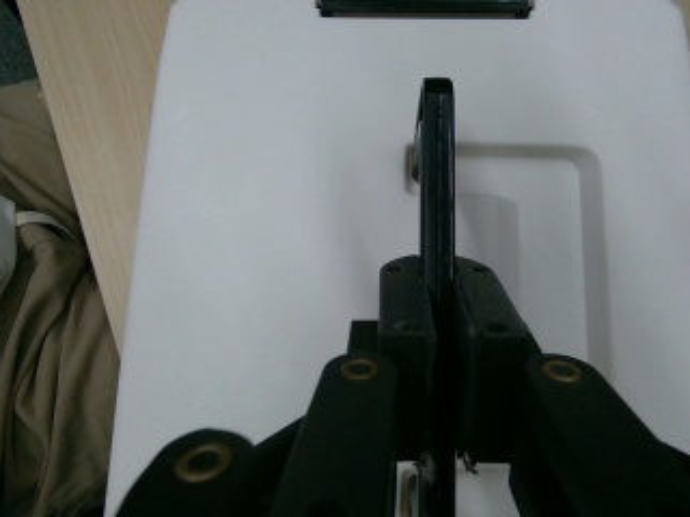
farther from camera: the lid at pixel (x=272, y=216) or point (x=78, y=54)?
point (x=78, y=54)

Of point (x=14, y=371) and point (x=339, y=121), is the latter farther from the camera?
no

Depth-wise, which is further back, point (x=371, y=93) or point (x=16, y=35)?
point (x=16, y=35)

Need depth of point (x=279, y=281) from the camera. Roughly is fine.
13 cm

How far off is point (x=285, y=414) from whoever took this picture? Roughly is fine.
12 cm

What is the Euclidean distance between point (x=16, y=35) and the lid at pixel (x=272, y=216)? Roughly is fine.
135 cm

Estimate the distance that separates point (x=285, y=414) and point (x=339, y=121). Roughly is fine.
8 cm

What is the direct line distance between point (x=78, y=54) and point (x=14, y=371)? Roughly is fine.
25 cm

